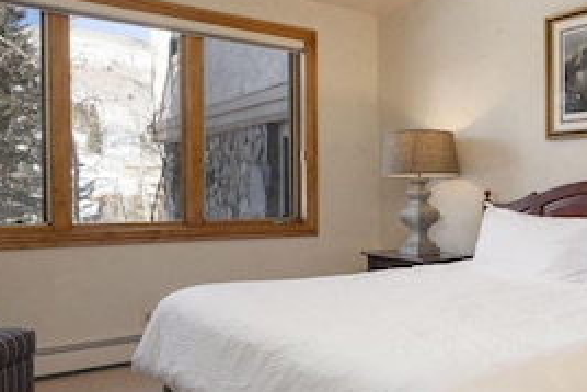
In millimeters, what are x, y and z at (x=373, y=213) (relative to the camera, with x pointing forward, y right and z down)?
(5141, 700, 149)

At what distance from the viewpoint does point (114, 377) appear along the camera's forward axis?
13.3ft

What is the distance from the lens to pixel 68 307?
418 cm

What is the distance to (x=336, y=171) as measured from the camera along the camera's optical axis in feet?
16.4

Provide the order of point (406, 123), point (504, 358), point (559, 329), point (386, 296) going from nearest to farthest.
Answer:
1. point (504, 358)
2. point (559, 329)
3. point (386, 296)
4. point (406, 123)

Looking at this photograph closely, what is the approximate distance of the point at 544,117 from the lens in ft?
11.7

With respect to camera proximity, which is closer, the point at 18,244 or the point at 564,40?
the point at 564,40

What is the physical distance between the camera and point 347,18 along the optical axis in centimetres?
503

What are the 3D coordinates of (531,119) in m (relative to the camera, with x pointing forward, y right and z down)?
(3.69, 1.52, -0.49)

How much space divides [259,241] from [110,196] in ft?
3.40

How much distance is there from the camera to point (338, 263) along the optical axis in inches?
197

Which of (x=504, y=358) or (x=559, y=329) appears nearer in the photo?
(x=504, y=358)

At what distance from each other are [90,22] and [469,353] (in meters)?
3.55

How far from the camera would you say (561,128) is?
345cm

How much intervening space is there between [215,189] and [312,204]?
0.73 meters

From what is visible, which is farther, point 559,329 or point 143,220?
point 143,220

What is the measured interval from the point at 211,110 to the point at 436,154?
1.65 metres

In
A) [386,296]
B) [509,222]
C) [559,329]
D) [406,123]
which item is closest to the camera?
[559,329]

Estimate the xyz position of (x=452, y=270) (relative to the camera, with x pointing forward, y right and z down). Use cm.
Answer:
(322, 87, 41)

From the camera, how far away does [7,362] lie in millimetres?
3231

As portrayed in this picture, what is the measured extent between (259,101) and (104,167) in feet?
3.90

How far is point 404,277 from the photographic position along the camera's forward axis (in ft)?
9.95

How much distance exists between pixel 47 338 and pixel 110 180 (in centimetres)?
103
